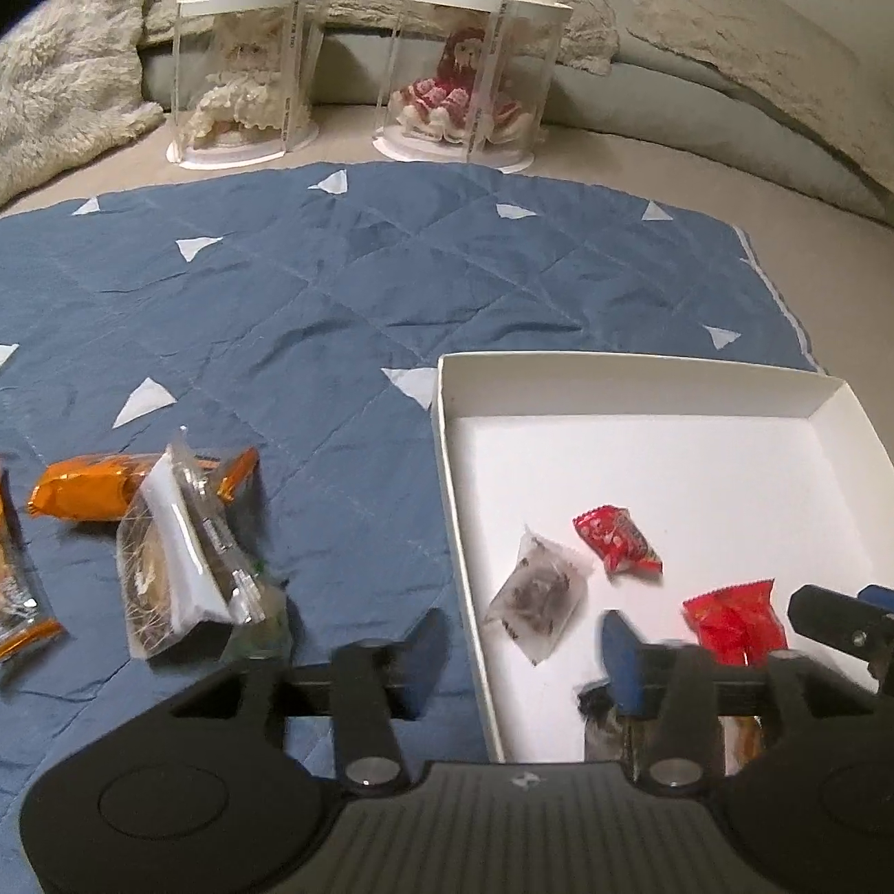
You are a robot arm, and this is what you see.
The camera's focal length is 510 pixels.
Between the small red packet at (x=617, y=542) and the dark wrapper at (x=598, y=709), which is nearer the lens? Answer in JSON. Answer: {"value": "dark wrapper"}
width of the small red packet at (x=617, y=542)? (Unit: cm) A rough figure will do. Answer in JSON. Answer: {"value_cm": 3}
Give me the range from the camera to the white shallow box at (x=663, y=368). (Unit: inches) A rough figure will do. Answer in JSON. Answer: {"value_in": 12}
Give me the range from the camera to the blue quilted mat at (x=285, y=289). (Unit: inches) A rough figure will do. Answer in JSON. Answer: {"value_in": 12}
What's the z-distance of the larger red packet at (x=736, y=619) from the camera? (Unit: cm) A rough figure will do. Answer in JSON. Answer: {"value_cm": 25}
